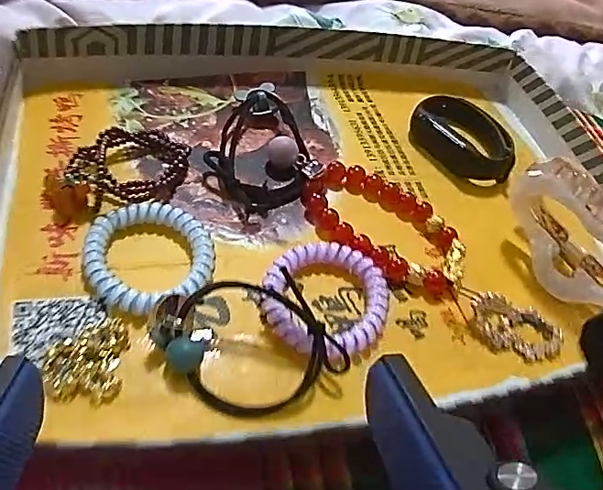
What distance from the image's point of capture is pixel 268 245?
0.24 metres

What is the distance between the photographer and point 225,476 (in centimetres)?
17.8

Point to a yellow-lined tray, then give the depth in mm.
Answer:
[261, 43], 317 mm

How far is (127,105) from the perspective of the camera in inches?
11.34

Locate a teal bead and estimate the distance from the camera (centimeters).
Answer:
(184, 355), 19.1 centimeters

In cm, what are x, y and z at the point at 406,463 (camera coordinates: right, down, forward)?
(2.1, 4.1, 9.9)

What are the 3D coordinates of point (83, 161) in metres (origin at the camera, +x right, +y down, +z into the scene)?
(-0.096, -0.037, 0.235)

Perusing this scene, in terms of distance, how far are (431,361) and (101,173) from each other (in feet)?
0.53

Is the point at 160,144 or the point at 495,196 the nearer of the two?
the point at 160,144

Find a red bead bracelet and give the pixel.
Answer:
[385,220]

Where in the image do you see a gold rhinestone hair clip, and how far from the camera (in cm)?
(513, 327), 24.3 cm

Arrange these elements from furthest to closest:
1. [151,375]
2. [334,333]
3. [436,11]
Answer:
[436,11] > [334,333] > [151,375]

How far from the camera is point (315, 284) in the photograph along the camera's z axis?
235 mm

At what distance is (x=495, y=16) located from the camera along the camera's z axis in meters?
0.64

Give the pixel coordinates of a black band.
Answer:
(463, 137)

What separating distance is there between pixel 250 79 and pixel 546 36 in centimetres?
52.8

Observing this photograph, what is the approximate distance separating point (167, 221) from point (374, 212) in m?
0.10

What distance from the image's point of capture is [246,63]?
32.3 cm

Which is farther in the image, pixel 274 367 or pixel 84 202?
pixel 84 202

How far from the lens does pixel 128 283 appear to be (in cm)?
21.5

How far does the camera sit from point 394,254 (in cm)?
25.4

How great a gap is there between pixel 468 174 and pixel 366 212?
0.235 ft

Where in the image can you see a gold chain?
(82,357)
